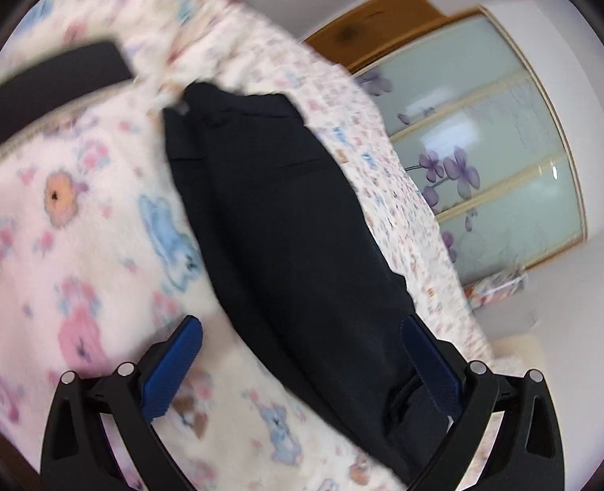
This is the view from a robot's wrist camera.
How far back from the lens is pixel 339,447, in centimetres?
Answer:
14.0
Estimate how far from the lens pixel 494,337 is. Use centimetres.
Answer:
137.5
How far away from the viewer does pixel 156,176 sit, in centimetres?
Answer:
11.4
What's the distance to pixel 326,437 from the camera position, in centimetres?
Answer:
13.8
